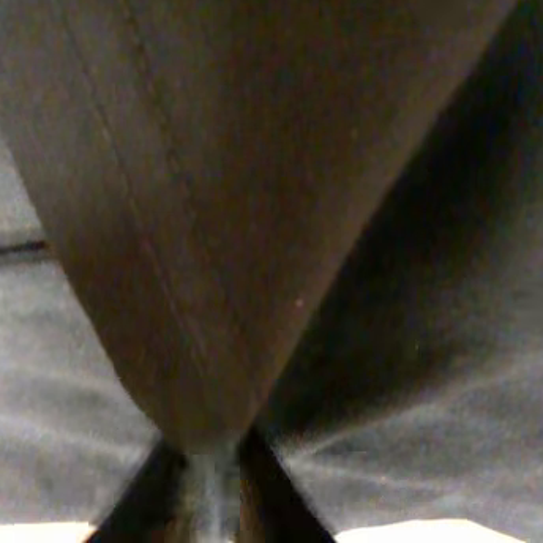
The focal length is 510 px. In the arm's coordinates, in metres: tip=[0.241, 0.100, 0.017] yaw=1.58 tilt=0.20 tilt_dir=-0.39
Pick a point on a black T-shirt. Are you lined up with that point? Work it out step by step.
Black T-shirt: at (182, 212)
Going straight down, the gripper lands at: (217, 363)
Gap right in the image: about -0.007 m
Gap up in the image: about 0.037 m
Image right, in the arm's axes = (cos(yaw), sin(yaw)) = (cos(1.58), sin(1.58)) = (-0.009, 1.000)
Image up, in the arm's axes = (-sin(yaw), cos(yaw)) = (-1.000, -0.009)
Move = gap right * image right + gap up * image up = -0.007 * (-0.009, 1.000) + 0.037 * (-1.000, -0.009) = (-0.037, -0.007) m
Target = tip + move = (0.241, 0.100) + (-0.037, -0.007) = (0.204, 0.093) m
Distance to move = sqrt((-0.037)^2 + (-0.007)^2) = 0.038 m
Lined up (within 0.02 m)? 0.038 >= 0.02, so no
